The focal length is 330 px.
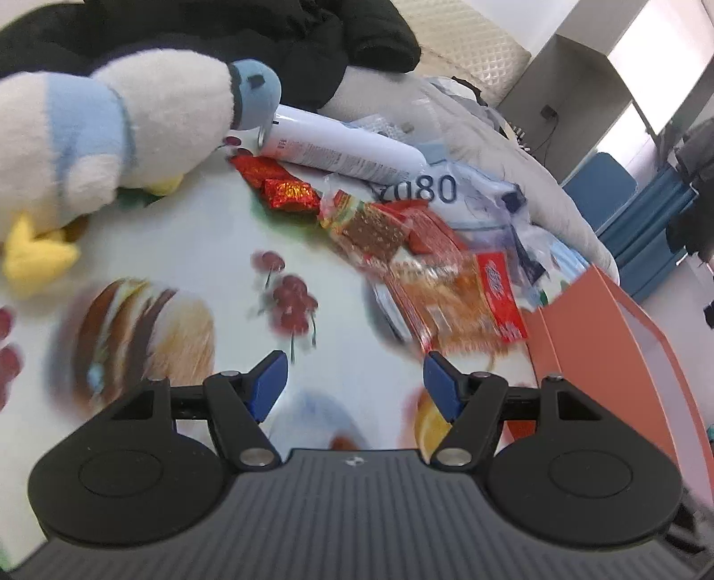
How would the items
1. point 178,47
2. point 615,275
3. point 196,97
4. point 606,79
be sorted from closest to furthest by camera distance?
1. point 196,97
2. point 178,47
3. point 615,275
4. point 606,79

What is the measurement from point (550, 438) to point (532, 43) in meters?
2.169

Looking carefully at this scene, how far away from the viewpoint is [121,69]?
0.135 meters

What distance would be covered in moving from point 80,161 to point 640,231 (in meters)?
2.604

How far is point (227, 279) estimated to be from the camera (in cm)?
20.9

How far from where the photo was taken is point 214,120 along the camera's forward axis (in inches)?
7.68

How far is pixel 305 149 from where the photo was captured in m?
0.313

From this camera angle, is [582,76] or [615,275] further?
[582,76]

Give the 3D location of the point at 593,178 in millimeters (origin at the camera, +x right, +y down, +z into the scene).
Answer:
(1281, -550, 1415)

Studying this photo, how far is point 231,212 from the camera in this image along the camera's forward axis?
0.820 feet

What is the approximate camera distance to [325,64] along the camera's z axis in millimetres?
405

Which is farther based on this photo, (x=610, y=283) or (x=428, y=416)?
(x=610, y=283)

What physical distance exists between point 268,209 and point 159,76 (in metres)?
0.147

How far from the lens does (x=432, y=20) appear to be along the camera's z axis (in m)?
1.264

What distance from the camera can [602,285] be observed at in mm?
275

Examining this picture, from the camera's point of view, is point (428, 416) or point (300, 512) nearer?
point (300, 512)

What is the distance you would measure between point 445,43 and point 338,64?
4.545 feet

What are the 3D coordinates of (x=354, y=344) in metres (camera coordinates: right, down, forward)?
(-0.002, 0.044, 0.227)

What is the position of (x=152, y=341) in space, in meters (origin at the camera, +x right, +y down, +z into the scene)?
(-0.113, 0.034, 0.158)

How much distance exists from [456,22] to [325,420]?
6.055ft

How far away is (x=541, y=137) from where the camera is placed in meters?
1.724

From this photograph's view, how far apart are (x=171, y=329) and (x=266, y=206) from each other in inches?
5.61

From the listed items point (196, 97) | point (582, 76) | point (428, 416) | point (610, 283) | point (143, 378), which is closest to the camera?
point (143, 378)
